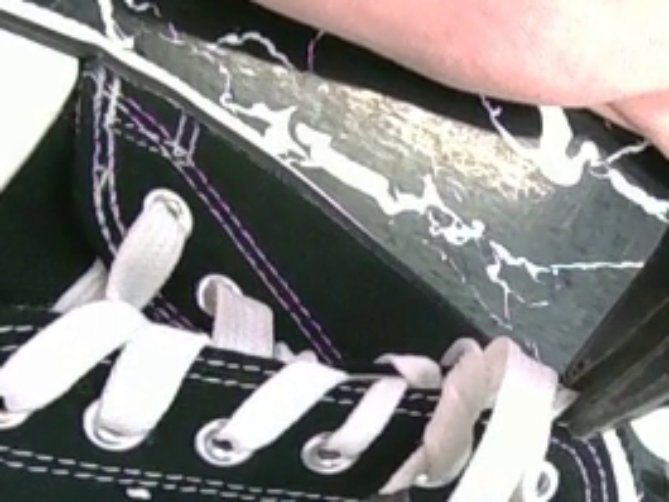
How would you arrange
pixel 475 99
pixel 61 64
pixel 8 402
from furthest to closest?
pixel 475 99 > pixel 61 64 > pixel 8 402

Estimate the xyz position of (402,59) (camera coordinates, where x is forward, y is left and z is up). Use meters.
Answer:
(0.229, -0.016, 0.042)

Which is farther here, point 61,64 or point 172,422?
point 61,64

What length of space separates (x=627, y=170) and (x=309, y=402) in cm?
13.9

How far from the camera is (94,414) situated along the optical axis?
0.155 meters

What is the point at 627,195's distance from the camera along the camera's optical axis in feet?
0.844

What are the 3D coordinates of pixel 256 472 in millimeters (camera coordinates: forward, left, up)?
(162, 13, -36)

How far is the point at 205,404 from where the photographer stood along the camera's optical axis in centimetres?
15.5

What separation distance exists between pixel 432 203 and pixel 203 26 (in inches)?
2.46

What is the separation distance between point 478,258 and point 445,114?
0.035 meters

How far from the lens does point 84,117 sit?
0.568ft

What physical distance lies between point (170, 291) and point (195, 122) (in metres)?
0.035

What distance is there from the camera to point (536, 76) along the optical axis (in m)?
0.233

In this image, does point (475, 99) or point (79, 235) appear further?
point (475, 99)

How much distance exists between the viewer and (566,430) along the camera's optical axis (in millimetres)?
158

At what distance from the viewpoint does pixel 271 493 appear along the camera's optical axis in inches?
6.52

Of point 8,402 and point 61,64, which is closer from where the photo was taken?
point 8,402

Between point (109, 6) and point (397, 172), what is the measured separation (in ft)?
0.225

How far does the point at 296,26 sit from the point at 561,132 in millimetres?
71

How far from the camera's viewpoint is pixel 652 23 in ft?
0.783

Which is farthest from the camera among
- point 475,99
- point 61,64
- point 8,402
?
point 475,99

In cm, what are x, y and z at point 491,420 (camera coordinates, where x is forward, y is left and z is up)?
(15.0, -2.4, -2.6)

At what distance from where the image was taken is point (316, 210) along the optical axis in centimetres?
19.7
